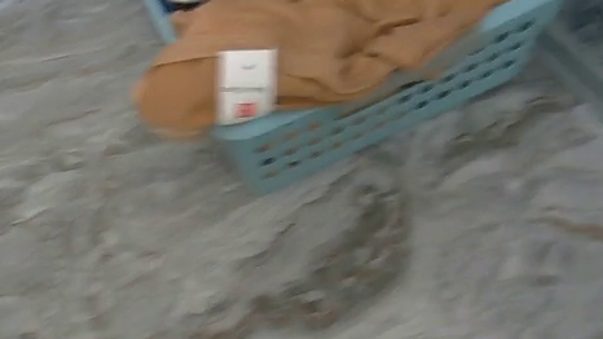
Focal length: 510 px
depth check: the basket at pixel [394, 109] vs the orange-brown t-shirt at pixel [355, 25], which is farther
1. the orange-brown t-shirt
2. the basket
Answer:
2
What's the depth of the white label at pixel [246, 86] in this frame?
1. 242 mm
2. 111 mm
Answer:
1
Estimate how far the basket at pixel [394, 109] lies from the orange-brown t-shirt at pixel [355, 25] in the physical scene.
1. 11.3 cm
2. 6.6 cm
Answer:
2
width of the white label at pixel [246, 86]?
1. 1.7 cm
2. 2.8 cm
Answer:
2
